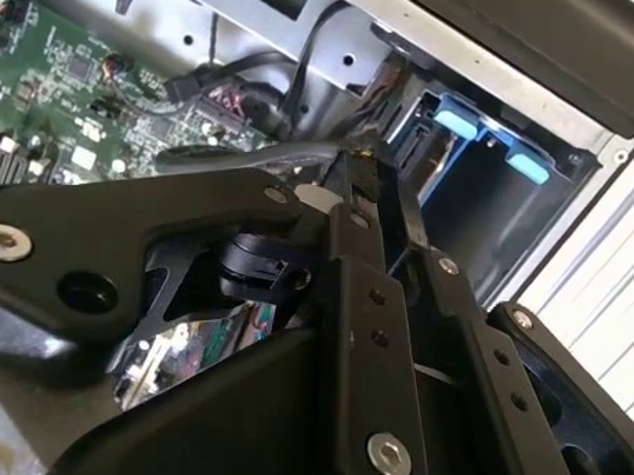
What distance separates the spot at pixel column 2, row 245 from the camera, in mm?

Somewhere near 70 mm.

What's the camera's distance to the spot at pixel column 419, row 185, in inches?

Roughly 8.4 in from the viewpoint.

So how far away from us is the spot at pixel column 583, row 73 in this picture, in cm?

About 17.1 cm from the camera.

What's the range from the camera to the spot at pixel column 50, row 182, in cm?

36.8 cm.

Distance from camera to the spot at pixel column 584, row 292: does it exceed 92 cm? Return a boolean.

False

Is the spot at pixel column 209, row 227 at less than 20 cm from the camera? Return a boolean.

True

